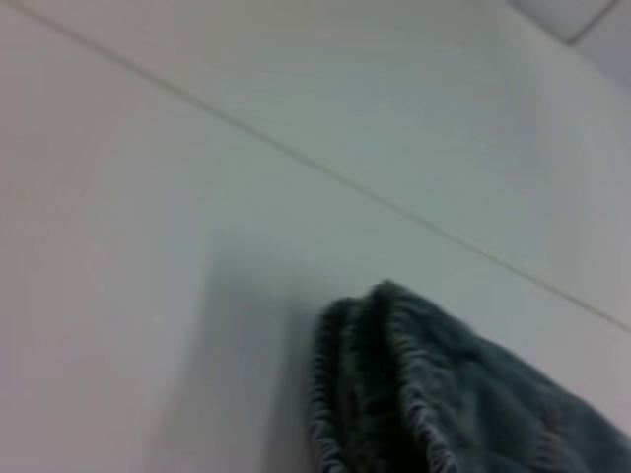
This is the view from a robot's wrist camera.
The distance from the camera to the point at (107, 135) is 25.5cm.
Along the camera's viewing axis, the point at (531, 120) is 57.6cm out.
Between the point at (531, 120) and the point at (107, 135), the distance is 44.2cm.
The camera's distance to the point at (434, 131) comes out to 44.0cm.
